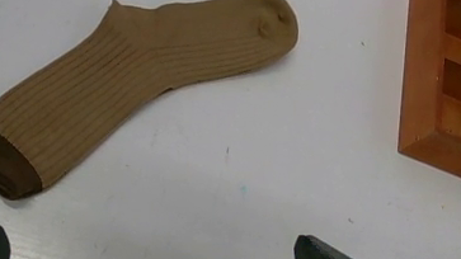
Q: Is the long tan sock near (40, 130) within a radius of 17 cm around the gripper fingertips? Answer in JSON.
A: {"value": false}
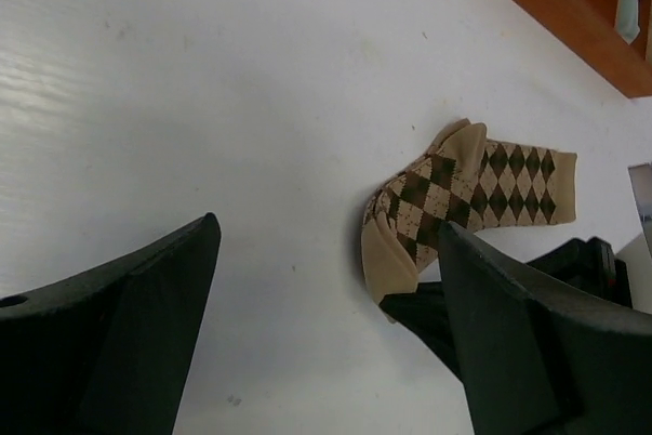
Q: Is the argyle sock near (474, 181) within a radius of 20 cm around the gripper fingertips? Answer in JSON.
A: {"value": false}
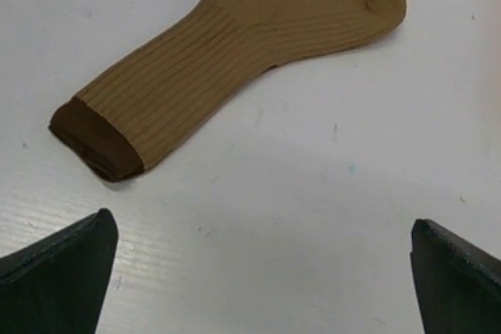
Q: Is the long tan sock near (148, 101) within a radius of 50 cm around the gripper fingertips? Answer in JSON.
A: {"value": true}
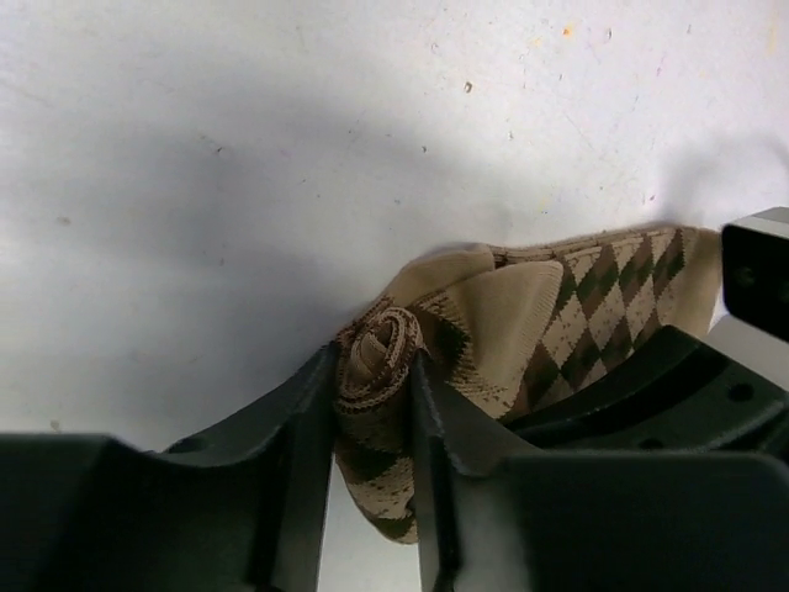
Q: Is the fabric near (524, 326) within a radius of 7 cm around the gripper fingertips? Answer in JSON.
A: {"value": true}
